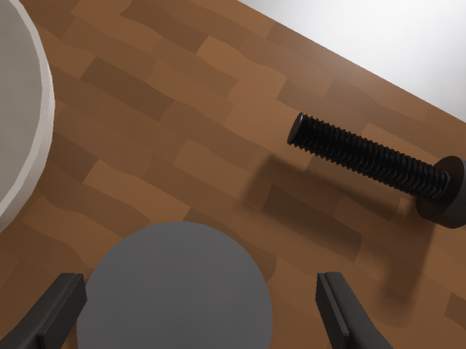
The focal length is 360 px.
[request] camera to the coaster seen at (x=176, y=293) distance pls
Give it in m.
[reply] 0.188 meters
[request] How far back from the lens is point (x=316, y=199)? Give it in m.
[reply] 0.215 meters
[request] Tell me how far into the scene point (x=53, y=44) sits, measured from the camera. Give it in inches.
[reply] 8.6 inches
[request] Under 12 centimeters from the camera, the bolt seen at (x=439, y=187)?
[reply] no
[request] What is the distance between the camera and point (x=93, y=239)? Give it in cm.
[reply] 19.3 centimeters
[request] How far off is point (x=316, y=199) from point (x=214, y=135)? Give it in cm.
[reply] 7.0 centimeters
